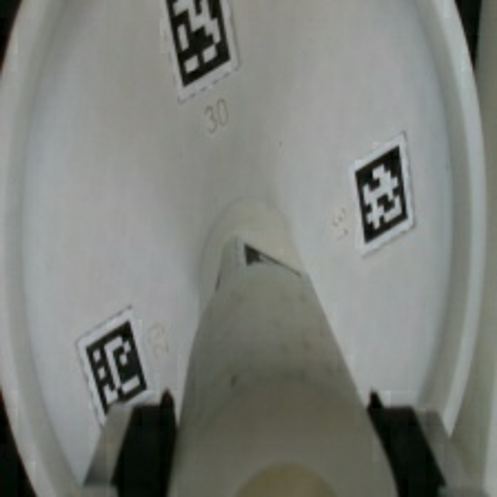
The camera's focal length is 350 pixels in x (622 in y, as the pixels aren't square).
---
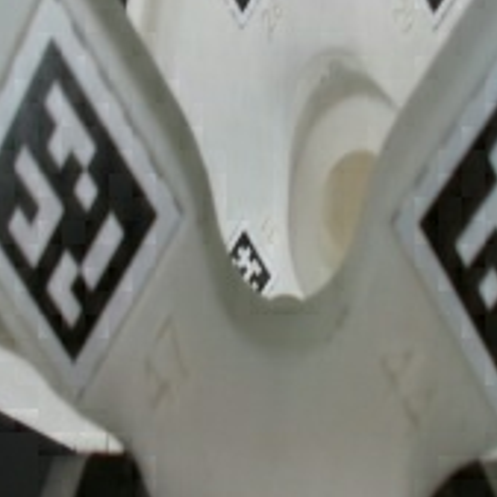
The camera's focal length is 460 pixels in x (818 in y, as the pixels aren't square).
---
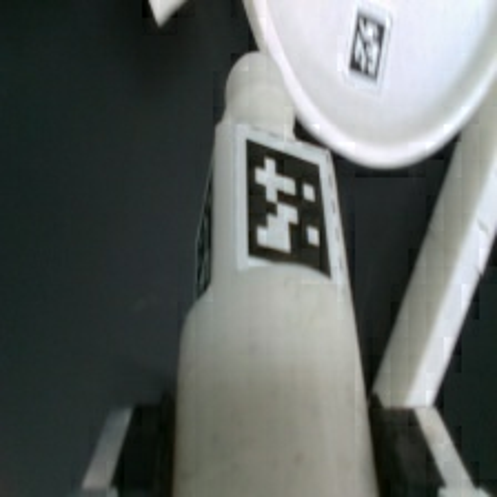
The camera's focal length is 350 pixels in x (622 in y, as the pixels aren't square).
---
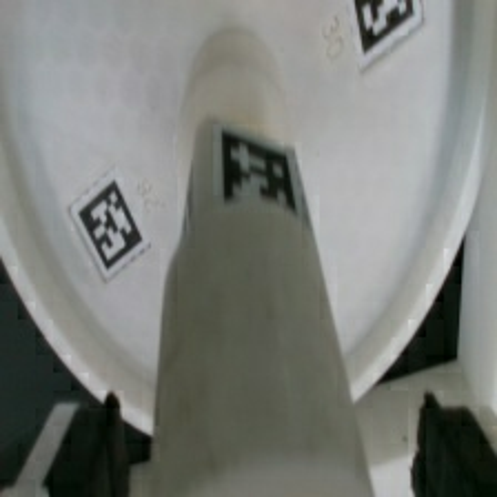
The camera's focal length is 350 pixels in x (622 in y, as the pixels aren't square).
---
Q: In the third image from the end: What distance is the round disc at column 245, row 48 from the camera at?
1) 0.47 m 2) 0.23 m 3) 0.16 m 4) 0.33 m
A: 2
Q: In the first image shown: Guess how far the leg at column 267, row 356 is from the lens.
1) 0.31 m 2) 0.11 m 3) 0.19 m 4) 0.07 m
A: 4
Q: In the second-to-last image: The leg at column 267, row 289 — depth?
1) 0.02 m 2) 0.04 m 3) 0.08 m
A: 3
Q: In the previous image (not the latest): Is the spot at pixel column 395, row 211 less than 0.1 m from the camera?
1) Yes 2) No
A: 2
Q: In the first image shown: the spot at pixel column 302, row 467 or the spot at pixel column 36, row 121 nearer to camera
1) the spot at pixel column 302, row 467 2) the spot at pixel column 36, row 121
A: 1
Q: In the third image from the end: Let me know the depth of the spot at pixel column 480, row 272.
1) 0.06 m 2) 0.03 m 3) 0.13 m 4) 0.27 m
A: 1
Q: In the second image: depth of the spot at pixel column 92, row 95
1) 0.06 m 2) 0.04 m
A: 1
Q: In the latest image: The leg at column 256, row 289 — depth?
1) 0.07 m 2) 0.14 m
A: 1
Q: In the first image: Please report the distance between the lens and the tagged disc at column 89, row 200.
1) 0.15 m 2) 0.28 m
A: 1
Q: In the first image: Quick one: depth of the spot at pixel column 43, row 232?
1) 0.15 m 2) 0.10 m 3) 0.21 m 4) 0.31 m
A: 1
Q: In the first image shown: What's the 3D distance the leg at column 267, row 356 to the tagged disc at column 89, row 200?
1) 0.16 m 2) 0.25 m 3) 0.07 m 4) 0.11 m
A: 4
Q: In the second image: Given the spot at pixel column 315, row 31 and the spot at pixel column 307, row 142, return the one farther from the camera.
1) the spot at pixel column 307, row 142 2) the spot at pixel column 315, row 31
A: 2
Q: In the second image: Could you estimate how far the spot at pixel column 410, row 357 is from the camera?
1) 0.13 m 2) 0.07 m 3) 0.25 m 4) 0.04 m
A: 2
